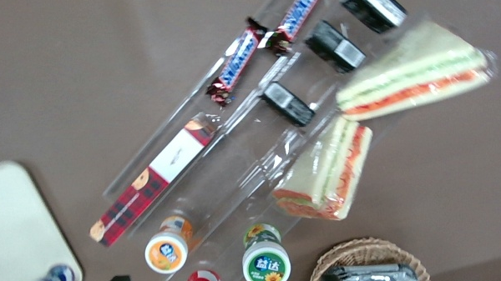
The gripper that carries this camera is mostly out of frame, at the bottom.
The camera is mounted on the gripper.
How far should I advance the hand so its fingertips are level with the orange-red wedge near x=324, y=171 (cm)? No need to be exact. 20 cm
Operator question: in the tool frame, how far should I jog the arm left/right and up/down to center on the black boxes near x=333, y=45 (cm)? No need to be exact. Right: 12 cm, then up: 17 cm
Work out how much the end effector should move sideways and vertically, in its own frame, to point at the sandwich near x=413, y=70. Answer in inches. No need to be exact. Right: 7 in, then up: 5 in
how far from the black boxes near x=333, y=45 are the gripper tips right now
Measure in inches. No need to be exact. 14 in
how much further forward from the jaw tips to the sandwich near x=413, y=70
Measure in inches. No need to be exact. 8 in
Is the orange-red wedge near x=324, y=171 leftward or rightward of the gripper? Right
